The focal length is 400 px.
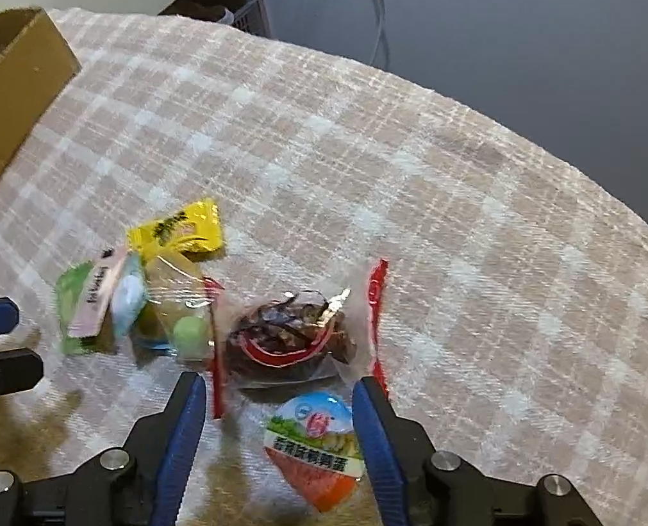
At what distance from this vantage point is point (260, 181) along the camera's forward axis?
0.185 m

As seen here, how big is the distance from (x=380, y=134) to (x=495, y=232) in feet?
0.243

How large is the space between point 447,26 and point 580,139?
0.283m

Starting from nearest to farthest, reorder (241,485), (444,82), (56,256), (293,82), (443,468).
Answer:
(443,468), (241,485), (56,256), (293,82), (444,82)

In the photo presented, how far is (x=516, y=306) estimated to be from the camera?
0.526ft

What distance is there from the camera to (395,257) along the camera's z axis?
169 mm

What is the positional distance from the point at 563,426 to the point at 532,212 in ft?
0.332

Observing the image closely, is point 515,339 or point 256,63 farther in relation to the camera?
point 256,63

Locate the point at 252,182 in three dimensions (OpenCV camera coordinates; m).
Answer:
(-0.034, -0.039, 0.185)

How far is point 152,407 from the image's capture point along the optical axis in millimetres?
150

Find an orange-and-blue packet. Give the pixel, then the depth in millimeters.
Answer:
[317, 451], 127 millimeters

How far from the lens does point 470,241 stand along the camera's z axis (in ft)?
0.561

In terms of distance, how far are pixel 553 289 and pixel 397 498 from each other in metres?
0.134

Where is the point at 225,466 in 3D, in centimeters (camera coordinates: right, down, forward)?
(-3.8, 8.3, 14.1)

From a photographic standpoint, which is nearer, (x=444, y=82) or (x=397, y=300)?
(x=397, y=300)

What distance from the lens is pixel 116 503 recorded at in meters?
0.057

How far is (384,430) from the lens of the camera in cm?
8.9

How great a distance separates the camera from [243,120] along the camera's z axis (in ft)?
0.652
